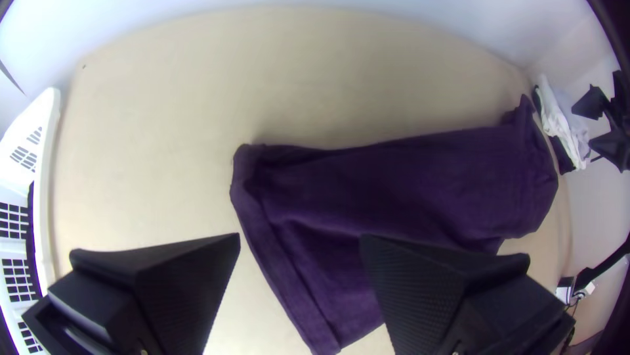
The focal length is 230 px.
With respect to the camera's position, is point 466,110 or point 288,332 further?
point 466,110

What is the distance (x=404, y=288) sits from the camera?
0.226 ft

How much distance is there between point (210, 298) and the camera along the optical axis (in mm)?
79

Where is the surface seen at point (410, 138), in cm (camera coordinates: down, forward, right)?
(-4.3, 20.2, 11.0)

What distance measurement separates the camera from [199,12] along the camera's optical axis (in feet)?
0.697

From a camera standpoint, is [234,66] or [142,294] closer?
[142,294]

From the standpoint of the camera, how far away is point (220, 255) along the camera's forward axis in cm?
8.8

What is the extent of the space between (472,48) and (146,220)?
606mm

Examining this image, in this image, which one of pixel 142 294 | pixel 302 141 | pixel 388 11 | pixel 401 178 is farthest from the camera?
pixel 388 11

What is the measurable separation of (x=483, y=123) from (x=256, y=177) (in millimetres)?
331

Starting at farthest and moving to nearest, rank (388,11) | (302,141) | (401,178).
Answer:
1. (388,11)
2. (302,141)
3. (401,178)

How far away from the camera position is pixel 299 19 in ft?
0.750

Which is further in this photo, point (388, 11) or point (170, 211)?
point (388, 11)

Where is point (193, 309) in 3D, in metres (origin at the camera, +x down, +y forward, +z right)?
(0.045, 0.065, -0.038)

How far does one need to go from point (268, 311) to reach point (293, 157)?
11.9 centimetres

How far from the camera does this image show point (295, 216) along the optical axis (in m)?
0.138

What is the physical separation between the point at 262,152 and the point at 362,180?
73 millimetres

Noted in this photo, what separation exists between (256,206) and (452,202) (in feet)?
0.540

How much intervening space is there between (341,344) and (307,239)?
0.095 metres

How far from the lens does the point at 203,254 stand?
0.074 meters

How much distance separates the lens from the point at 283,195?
141 millimetres

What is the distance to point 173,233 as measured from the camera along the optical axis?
6.12 inches

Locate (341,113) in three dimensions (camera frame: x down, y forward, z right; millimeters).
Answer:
(-64, 203, 40)
